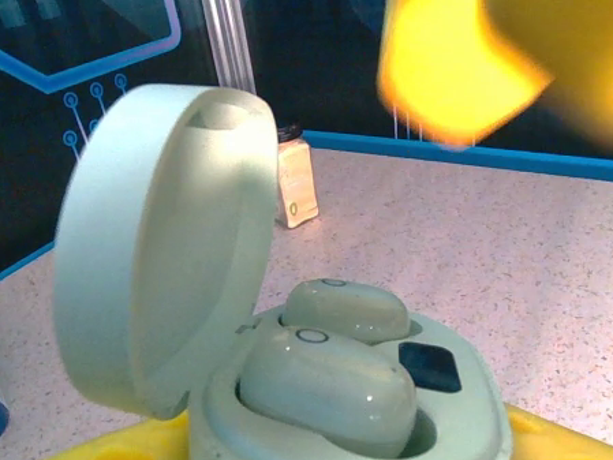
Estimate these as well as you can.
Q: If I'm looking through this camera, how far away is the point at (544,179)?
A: Roughly 0.569 m.
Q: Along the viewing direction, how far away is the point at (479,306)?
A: Roughly 0.406 m.
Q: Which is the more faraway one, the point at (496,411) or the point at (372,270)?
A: The point at (372,270).
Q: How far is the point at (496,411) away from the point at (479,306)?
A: Roughly 0.364 m.
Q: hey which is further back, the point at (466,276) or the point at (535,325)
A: The point at (466,276).
